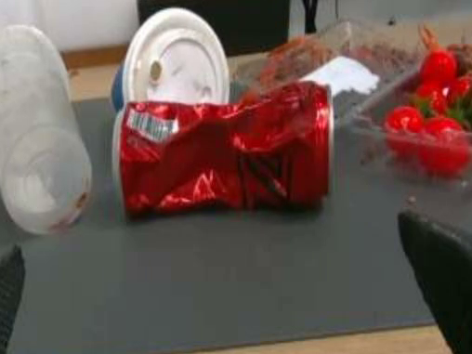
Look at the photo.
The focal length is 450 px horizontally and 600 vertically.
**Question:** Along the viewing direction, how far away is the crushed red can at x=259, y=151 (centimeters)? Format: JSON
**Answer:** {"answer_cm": 27.4}

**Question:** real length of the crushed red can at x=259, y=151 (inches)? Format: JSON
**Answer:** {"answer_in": 5.1}

